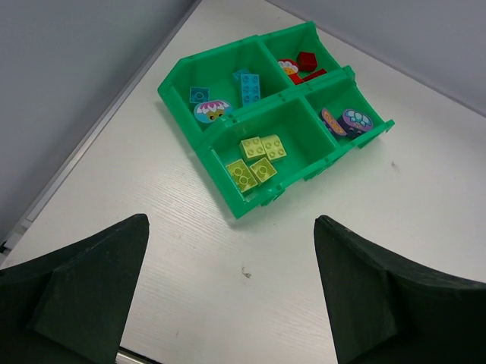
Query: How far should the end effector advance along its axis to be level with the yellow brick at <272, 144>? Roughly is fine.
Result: 0.27 m
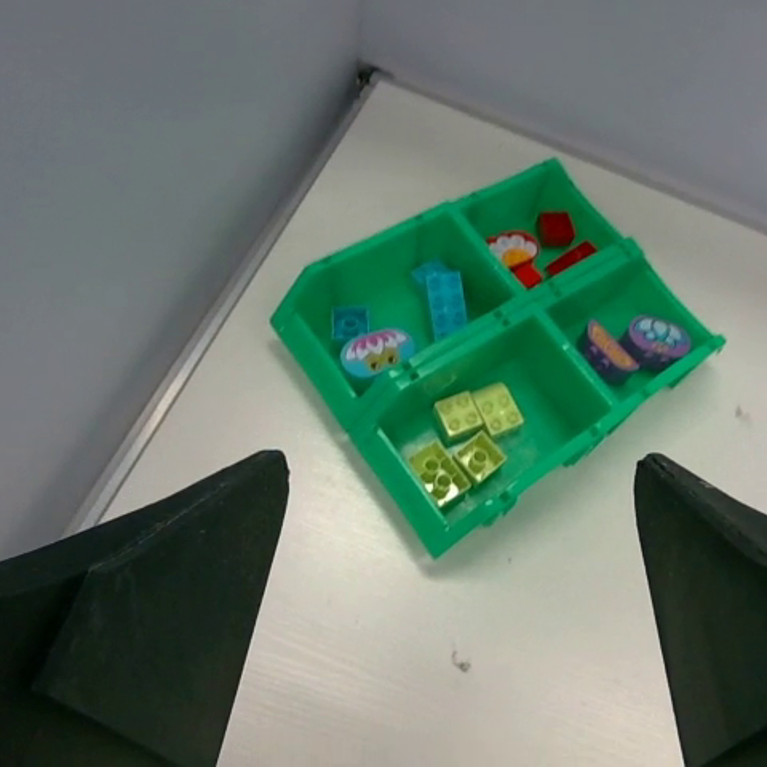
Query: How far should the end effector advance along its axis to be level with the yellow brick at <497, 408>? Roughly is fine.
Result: 0.24 m
